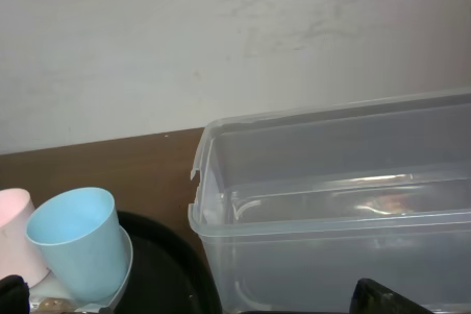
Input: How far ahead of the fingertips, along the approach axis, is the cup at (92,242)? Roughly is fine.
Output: about 137 millimeters
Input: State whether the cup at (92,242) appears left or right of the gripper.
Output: left
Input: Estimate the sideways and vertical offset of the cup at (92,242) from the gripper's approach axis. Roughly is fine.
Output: left 73 millimeters, down 85 millimeters
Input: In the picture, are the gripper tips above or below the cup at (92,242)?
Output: below
